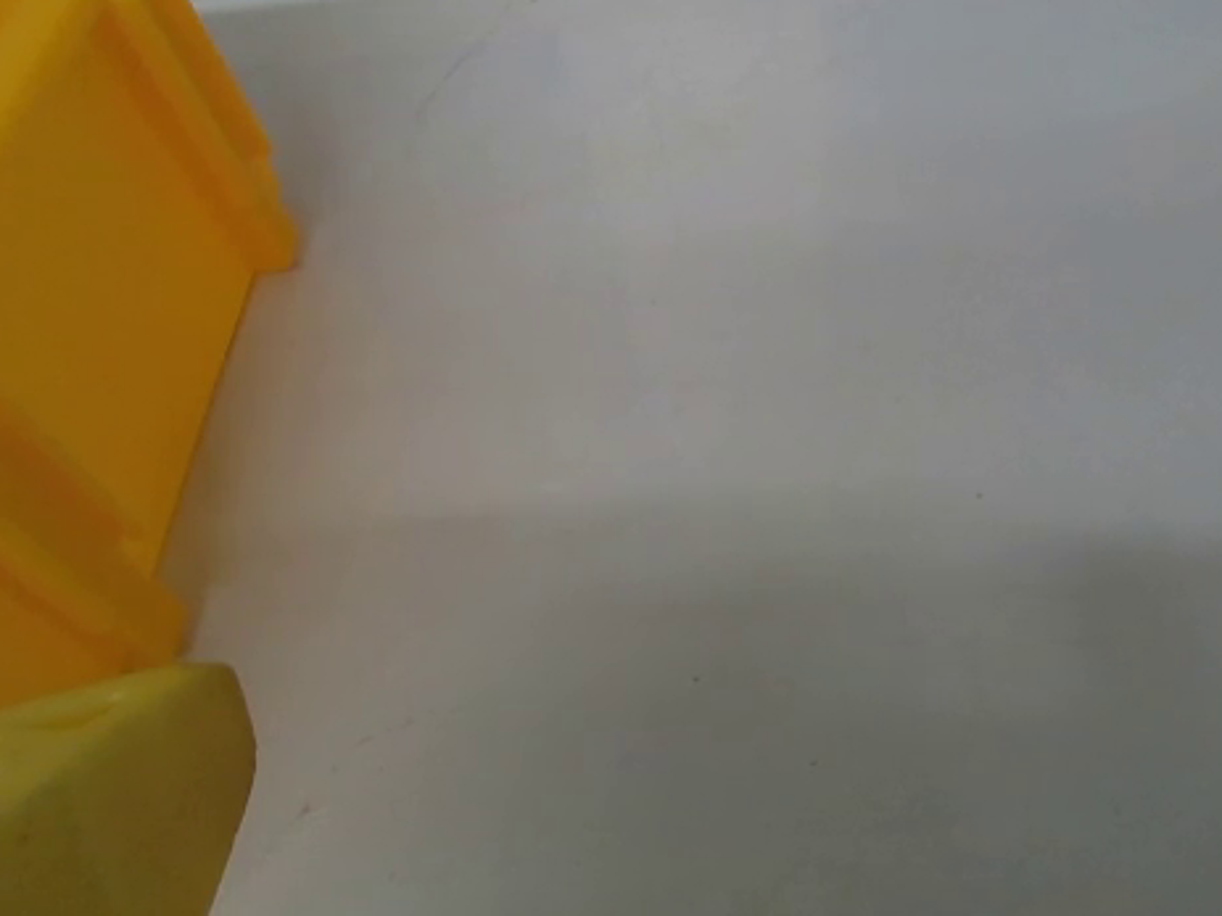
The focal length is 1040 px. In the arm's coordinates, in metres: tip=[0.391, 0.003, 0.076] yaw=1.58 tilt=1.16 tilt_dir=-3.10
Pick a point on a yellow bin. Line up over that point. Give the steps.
Yellow bin: pixel (98, 217)
Where the gripper would land: (795, 889)
Error right in the picture ≈ -0.108 m
Error up in the picture ≈ 0.088 m
Picture right, in the arm's axes = (cos(yaw), sin(yaw)) = (cos(1.58), sin(1.58)) = (-0.009, 1.000)
Picture up, in the arm's axes = (-sin(yaw), cos(yaw)) = (-1.000, -0.009)
Move = error right × picture right + error up × picture up = -0.108 × (-0.009, 1.000) + 0.088 × (-1.000, -0.009) = (-0.087, -0.109) m
Target = tip + move = (0.391, 0.003) + (-0.087, -0.109) = (0.304, -0.106) m
Length of the move = √((-0.087)² + (-0.109)²) = 0.139 m
Lined up already (within 0.02 m)? 0.139 ≥ 0.02, so no
